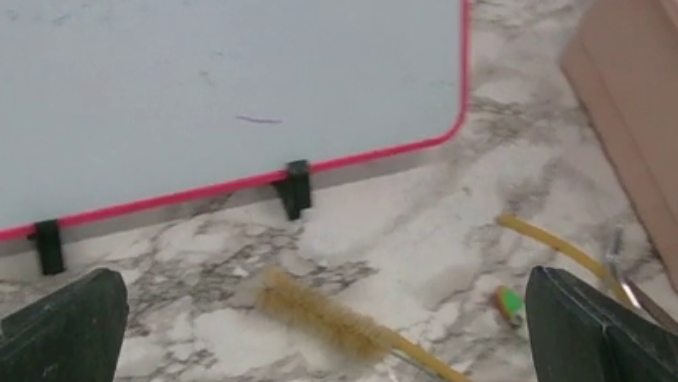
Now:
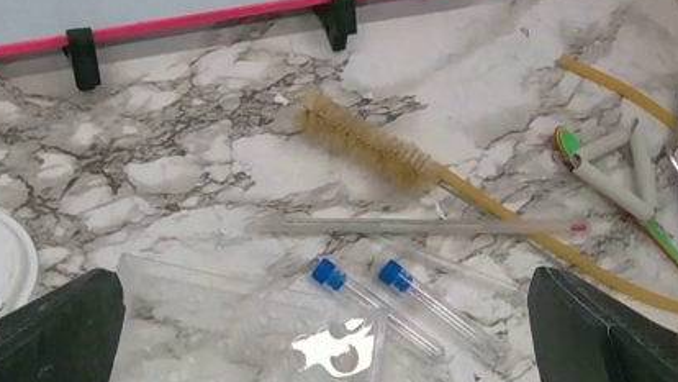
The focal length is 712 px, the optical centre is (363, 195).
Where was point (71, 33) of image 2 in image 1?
[37, 225]
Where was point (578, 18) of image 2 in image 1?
[514, 174]
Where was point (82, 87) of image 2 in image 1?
[46, 272]
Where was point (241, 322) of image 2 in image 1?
out of view
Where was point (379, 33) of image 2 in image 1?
[331, 199]
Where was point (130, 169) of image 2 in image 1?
hidden
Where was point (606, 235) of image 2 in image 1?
out of view
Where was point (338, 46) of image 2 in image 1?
[293, 215]
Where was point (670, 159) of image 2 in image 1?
hidden
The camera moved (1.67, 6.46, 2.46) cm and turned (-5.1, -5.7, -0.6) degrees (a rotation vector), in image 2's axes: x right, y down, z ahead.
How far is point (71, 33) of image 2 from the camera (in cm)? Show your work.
Same point in image 1: (37, 225)
Lens distortion: small
Corrected for the turn = (37, 225) rotated by (5.1, 5.7, 0.6) degrees = (119, 159)
Parallax in y = 159 - 33 = 126 px
Pixels from centre = 159 - 195 = -36 px
Depth = (focal length * move down - pixels from centre * move ahead) / parallax = (712 * 6.46 - (-36) * 2.46) / 126 = (4599.52 - (-88.56)) / 126 = 4688.08 / 126 = 37.2 cm
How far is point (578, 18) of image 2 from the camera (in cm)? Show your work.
Same point in image 1: (514, 174)
Lens distortion: small
Corrected for the turn = (514, 174) rotated by (5.1, 5.7, 0.6) degrees = (592, 111)
Parallax in y = 111 - 18 = 93 px
Pixels from centre = 111 - 195 = -84 px
Depth = (focal length * move down - pixels from centre * move ahead) / parallax = (712 * 6.46 - (-84) * 2.46) / 93 = (4599.52 - (-206.64)) / 93 = 4806.16 / 93 = 51.7 cm
